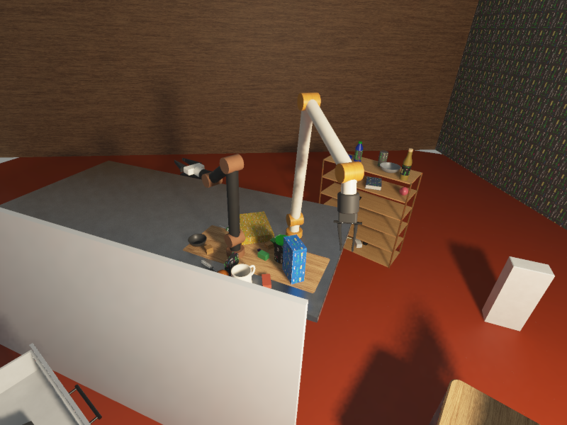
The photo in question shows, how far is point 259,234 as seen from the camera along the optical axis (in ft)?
5.05

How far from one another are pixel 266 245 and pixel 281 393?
2.163 ft

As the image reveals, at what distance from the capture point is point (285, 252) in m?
1.31

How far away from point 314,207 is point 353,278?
92.5 cm

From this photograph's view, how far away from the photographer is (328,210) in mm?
1847

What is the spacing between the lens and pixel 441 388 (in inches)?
68.70

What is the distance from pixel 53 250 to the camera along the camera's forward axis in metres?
1.11

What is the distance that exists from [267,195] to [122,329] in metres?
1.11

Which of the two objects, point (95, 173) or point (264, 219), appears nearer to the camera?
point (264, 219)

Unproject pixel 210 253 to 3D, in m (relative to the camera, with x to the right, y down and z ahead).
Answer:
(-0.346, 0.192, 1.459)

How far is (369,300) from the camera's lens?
229.8 cm

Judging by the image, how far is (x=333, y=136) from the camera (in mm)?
1077

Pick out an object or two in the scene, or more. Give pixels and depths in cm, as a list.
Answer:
- bowl (197, 239): 154.3 cm
- box (294, 258): 123.6 cm

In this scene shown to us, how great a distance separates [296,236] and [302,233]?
0.30 metres

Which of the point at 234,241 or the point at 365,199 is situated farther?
the point at 365,199

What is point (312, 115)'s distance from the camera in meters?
1.15

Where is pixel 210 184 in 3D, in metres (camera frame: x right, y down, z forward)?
(-0.334, -0.128, 1.409)

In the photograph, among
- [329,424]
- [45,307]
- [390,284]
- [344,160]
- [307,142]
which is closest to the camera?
[344,160]
